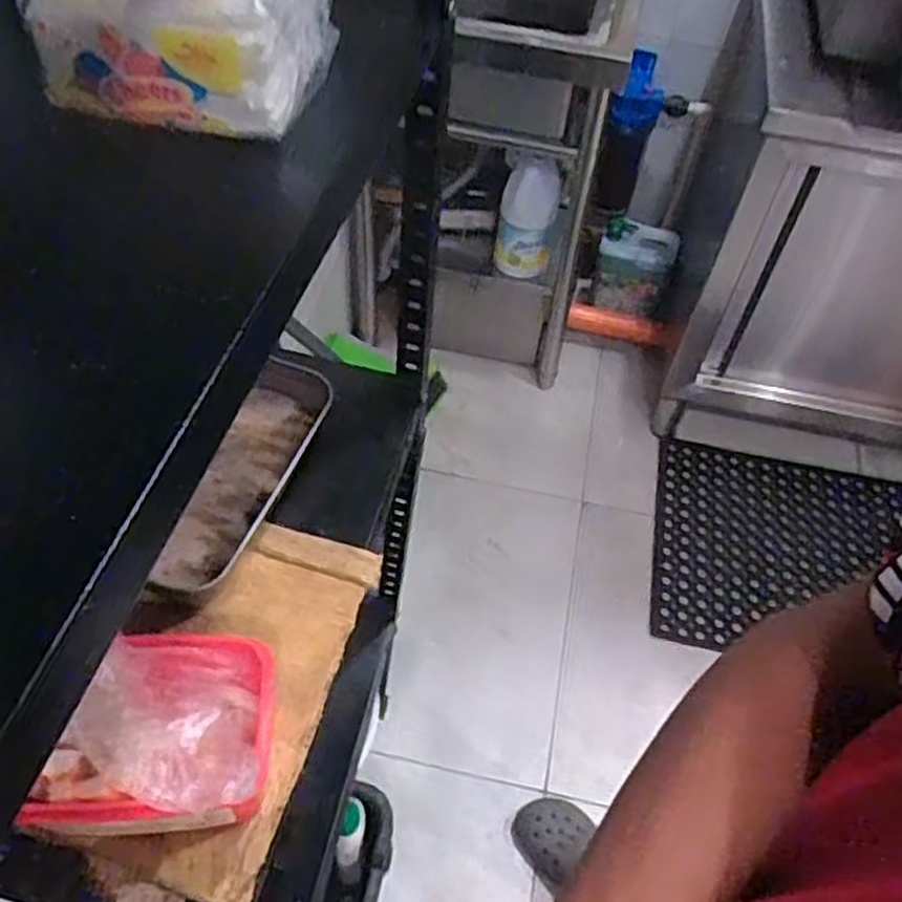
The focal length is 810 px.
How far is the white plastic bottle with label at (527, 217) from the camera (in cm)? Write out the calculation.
Opposite edges: (540, 157), (514, 279)
True size ≈ 26.1 cm
Size in the image = √((540 - 514)² + (279 - 157)²) = 125 px
Distance = focal length × true size / size in the image = 810 × 26.1 / 125 = 169.1 cm
